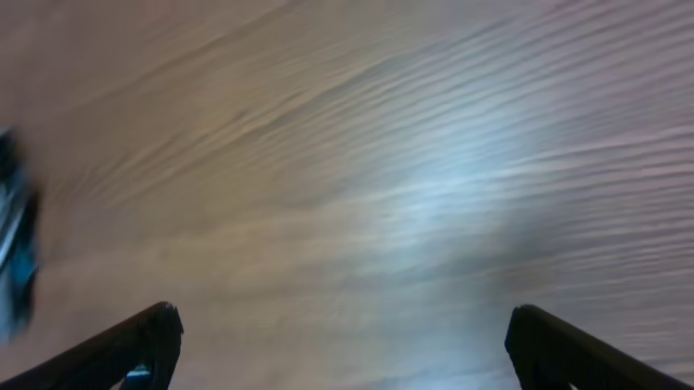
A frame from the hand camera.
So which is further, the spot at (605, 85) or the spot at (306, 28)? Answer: Probably the spot at (306, 28).
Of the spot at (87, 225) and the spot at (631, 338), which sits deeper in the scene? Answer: I think the spot at (87, 225).
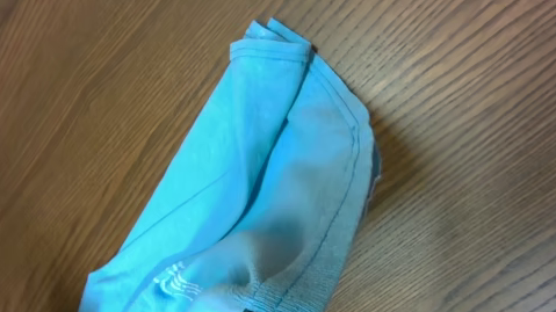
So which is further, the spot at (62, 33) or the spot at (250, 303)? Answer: Probably the spot at (62, 33).
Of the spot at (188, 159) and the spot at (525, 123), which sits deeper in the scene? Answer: I think the spot at (188, 159).
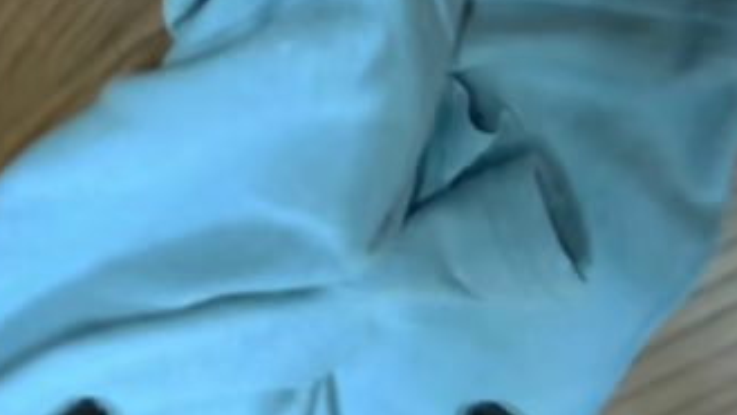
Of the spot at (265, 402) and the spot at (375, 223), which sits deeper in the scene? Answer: I think the spot at (265, 402).
